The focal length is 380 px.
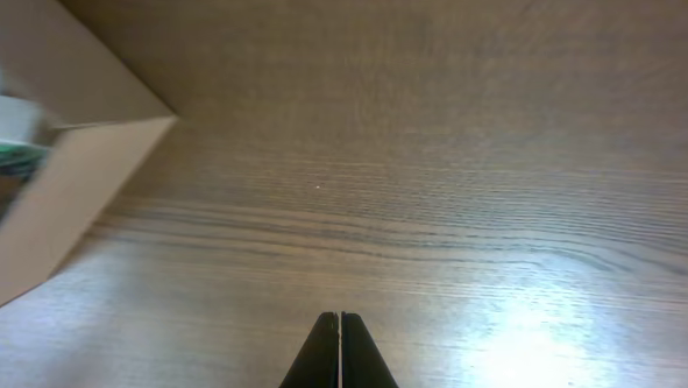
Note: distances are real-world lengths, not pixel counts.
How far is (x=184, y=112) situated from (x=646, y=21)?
0.982ft

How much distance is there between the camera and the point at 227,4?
243 mm

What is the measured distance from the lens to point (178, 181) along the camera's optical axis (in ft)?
0.91

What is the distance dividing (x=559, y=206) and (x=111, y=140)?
28.8 centimetres

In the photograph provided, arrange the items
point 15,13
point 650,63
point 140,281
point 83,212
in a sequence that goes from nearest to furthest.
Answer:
point 15,13, point 650,63, point 83,212, point 140,281

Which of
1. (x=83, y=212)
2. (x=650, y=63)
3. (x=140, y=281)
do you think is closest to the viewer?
(x=650, y=63)

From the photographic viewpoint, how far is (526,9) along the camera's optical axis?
0.751 ft

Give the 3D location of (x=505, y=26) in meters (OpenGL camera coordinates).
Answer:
(0.100, 0.104, -0.232)

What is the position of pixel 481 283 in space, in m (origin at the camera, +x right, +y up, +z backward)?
(0.101, -0.066, -0.278)

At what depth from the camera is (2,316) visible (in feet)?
1.06

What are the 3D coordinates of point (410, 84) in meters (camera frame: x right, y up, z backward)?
(0.043, 0.071, -0.246)

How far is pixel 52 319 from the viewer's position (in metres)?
0.32

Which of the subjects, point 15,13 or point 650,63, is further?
point 650,63

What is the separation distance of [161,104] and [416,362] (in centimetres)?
27.3

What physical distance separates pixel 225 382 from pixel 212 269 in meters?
0.11

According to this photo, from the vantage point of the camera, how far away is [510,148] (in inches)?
9.88

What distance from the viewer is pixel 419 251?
0.28 m

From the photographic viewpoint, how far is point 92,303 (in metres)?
0.31

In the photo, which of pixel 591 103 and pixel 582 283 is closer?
pixel 591 103

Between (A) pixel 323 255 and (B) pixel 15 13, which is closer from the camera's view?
(B) pixel 15 13

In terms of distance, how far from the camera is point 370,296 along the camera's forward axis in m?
0.29

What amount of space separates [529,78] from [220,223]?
9.24 inches

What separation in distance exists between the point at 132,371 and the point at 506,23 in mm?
397
